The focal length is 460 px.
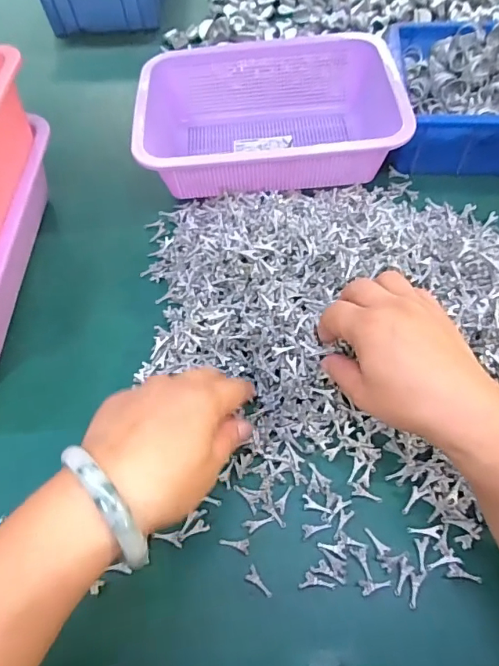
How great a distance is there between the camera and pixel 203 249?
405 mm

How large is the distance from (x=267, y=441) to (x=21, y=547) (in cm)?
18.1

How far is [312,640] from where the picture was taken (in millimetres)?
286

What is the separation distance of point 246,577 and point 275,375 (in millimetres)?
140

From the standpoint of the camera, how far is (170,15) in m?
0.68

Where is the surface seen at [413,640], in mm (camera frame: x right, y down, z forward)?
(100, 188, 286)

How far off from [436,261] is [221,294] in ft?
0.58

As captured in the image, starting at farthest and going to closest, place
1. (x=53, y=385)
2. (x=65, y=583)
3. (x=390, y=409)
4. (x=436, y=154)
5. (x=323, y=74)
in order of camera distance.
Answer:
(x=323, y=74), (x=436, y=154), (x=53, y=385), (x=390, y=409), (x=65, y=583)

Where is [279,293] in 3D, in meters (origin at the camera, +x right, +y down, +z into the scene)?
(0.024, -0.032, 0.369)

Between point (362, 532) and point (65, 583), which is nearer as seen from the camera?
point (65, 583)

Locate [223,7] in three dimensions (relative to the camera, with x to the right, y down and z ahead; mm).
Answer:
(-39, -479, 663)

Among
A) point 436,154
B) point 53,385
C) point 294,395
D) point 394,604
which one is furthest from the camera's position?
point 436,154

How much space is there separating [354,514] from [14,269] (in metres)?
0.36

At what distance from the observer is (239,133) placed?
1.807 ft

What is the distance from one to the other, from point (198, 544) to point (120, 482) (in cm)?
12.6

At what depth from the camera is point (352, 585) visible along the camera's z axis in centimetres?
29.9

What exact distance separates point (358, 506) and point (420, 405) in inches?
4.27

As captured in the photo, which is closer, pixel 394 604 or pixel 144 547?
pixel 144 547

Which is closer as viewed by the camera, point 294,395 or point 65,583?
point 65,583

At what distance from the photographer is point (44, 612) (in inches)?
7.81

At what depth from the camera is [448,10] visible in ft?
1.90

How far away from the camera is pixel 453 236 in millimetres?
379

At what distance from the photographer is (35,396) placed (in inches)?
15.09
